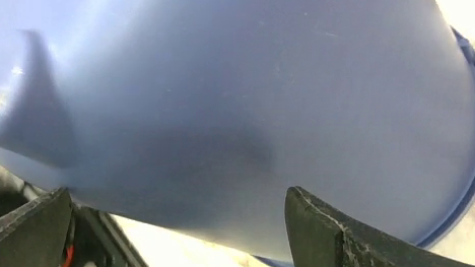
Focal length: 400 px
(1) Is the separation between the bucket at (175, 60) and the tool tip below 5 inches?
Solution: Yes
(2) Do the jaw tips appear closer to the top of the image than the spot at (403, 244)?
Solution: Yes
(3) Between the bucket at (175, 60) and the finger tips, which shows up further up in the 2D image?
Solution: The bucket at (175, 60)
